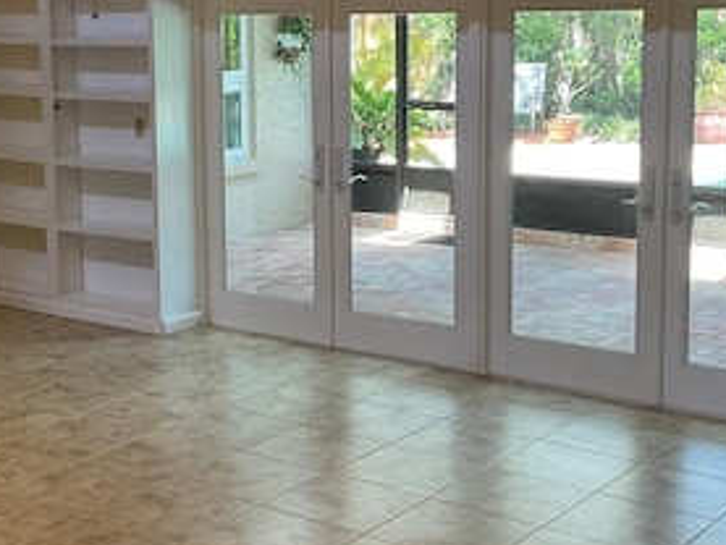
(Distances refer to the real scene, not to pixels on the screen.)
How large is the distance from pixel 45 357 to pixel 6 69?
80.6 inches

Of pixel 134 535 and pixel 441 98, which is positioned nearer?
pixel 134 535

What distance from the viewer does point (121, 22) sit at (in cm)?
735

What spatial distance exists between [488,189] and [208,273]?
6.00 feet

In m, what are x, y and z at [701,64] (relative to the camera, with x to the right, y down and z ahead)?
(1.42, -0.89, 5.78)

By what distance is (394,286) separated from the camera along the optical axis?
22.3 feet

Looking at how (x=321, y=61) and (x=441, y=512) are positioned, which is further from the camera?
(x=321, y=61)

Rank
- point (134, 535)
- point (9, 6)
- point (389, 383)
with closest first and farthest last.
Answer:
point (134, 535), point (389, 383), point (9, 6)

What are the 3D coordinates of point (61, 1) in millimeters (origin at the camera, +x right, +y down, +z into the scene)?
(-1710, -1542, 7353)

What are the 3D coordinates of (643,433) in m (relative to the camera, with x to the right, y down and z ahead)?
(1.16, 0.67, 5.80)

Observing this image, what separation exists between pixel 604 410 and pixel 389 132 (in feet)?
5.57

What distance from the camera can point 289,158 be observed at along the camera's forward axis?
277 inches

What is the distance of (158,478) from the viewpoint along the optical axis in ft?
17.0

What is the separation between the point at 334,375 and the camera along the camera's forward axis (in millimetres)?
6555

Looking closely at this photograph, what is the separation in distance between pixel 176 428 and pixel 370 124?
6.30 ft

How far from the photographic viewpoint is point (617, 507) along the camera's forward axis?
4.99 meters

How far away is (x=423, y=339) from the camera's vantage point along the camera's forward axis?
676 centimetres

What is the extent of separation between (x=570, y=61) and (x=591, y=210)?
69cm

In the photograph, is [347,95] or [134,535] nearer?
[134,535]

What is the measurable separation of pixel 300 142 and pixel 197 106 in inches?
27.3

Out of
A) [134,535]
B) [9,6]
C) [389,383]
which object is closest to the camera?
[134,535]

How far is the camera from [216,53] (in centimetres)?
715

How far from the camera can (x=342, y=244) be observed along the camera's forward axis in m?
6.91
